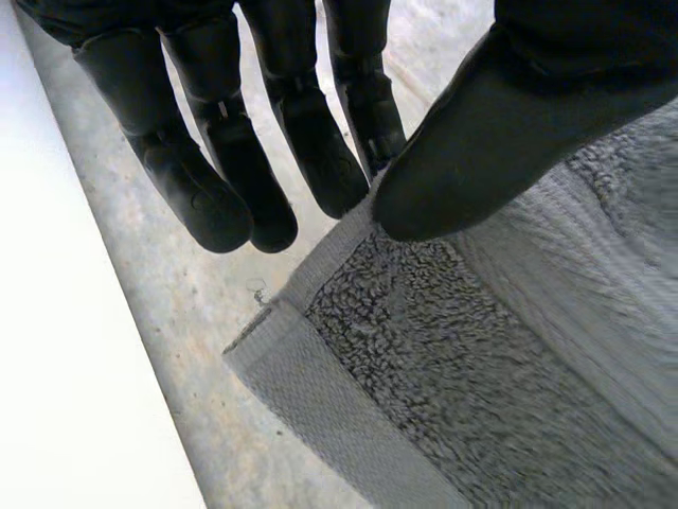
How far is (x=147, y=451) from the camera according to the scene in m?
0.436

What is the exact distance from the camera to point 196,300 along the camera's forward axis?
49.3 centimetres

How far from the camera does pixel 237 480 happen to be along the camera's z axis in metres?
0.476

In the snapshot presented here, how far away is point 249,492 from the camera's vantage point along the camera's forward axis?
18.93 inches

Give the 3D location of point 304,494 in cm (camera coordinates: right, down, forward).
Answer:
(-4.3, 28.6, 50.0)

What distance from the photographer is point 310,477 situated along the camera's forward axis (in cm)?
50.1

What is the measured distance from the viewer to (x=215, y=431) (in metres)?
0.477

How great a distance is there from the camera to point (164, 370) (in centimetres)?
48.4

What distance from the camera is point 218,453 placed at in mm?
475

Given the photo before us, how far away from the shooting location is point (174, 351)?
0.487 metres

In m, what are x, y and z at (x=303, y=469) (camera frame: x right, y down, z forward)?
(-0.044, 0.255, 0.500)
